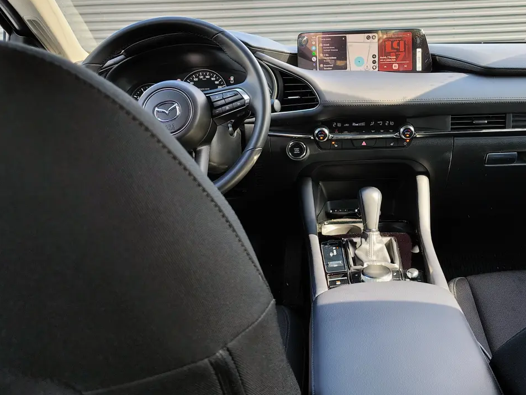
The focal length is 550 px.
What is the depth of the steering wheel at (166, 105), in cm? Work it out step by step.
Edges: (114, 32), (255, 163)
Real span ≈ 36.7 cm
Span in pixels = √((255 - 114)² + (163 - 32)²) = 192 px
Depth = focal length · real span / span in pixels = 550 · 36.7 / 192 = 105.1 cm
